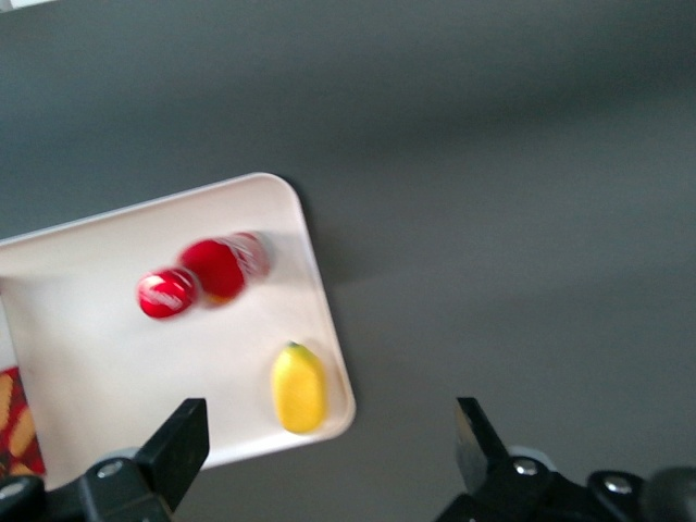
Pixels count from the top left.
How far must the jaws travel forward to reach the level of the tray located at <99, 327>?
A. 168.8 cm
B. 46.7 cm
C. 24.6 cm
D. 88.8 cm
C.
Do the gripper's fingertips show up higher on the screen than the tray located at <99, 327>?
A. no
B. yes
A.
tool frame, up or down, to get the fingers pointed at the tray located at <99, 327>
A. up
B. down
B.
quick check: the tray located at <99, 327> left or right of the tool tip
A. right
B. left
B.
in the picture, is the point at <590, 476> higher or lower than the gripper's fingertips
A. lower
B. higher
A.
